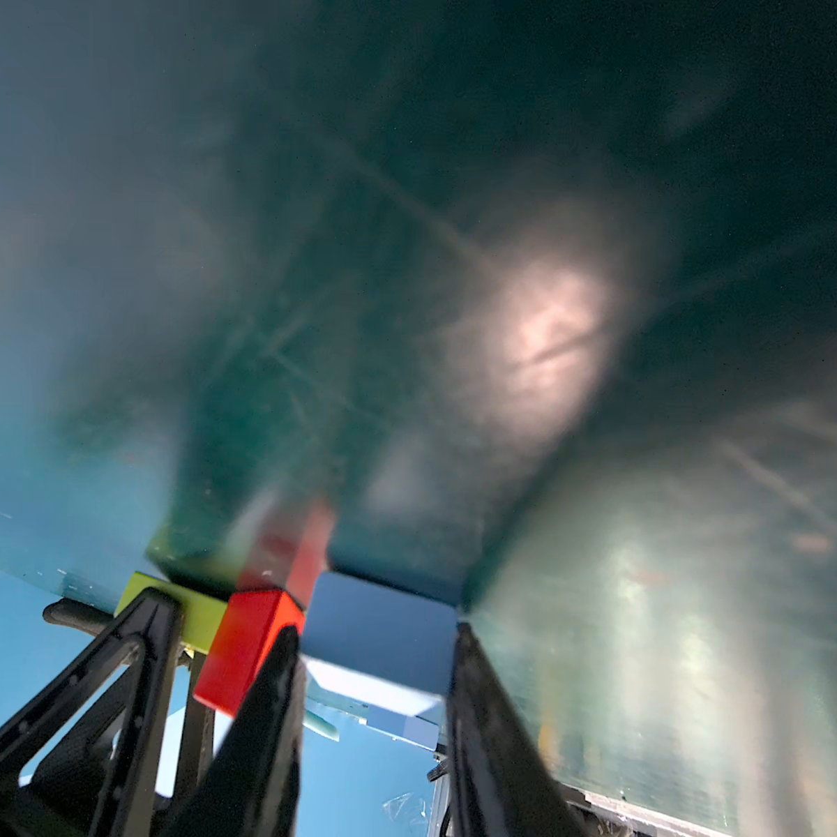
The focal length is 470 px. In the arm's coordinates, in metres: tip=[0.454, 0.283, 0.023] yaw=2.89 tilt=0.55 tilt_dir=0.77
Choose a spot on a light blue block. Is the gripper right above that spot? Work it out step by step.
Light blue block: at (380, 637)
Going straight down, the gripper lands at: (377, 680)
Error right in the picture ≈ -0.001 m
Error up in the picture ≈ 0.016 m
Picture right, in the arm's axes = (cos(yaw), sin(yaw)) = (cos(2.89), sin(2.89)) = (-0.969, 0.249)
Picture up, in the arm's axes = (-sin(yaw), cos(yaw)) = (-0.249, -0.969)
Move = error right × picture right + error up × picture up = -0.001 × (-0.969, 0.249) + 0.016 × (-0.249, -0.969) = (-0.003, -0.016) m
New position = tip + move = (0.454, 0.283) + (-0.003, -0.016) = (0.451, 0.267) m
Distance to move = √((-0.003)² + (-0.016)²) = 0.016 m
Lined up (within 0.02 m)? 0.016 < 0.02, so yes
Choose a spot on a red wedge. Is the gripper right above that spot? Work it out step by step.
Red wedge: at (248, 646)
Going straight down, the gripper lands at: (377, 680)
Error right in the picture ≈ -0.036 m
Error up in the picture ≈ -0.035 m (measured parallel to the ground, though from here the point appears above the landing spot)
Picture right, in the arm's axes = (cos(yaw), sin(yaw)) = (cos(2.89), sin(2.89)) = (-0.969, 0.249)
Picture up, in the arm's axes = (-sin(yaw), cos(yaw)) = (-0.249, -0.969)
Move = error right × picture right + error up × picture up = -0.036 × (-0.969, 0.249) + (-0.035) × (-0.249, -0.969) = (0.044, 0.025) m
New position = tip + move = (0.454, 0.283) + (0.044, 0.025) = (0.498, 0.308) m
Distance to move = √(0.044² + 0.025²) = 0.051 m
Lined up (within 0.02 m)? 0.051 ≥ 0.02, so no
